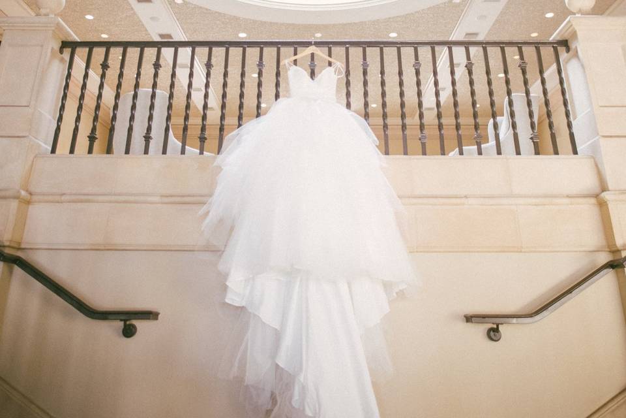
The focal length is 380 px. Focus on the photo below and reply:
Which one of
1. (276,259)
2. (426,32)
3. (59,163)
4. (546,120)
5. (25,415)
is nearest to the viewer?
(276,259)

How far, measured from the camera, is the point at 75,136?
8.10 feet

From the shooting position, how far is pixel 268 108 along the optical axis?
9008mm

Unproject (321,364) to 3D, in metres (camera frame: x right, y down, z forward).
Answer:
(0.03, 0.62, 1.51)

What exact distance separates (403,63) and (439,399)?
20.6ft

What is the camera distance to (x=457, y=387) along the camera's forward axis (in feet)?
6.59

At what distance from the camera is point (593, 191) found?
2293 mm

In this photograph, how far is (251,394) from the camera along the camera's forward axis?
1.82 metres

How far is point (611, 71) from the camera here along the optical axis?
2.46m

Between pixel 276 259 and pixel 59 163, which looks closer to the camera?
pixel 276 259

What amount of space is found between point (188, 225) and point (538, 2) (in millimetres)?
5867

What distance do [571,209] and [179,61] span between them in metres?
6.55

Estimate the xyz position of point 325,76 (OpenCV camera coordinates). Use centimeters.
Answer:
(7, -77, 221)

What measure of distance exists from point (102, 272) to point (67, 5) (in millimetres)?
5118

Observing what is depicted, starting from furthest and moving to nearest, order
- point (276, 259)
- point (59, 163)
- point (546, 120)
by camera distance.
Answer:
point (546, 120) > point (59, 163) > point (276, 259)

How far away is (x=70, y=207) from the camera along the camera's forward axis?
2287mm

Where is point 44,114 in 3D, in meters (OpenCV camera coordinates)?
(-1.74, -0.61, 2.45)

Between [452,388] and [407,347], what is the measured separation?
305 millimetres

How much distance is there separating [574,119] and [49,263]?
3529 mm

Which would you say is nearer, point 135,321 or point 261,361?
point 261,361

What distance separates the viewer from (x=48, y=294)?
2.17 m

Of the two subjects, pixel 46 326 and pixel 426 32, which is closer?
pixel 46 326

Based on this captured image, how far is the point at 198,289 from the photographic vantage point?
2.15 metres
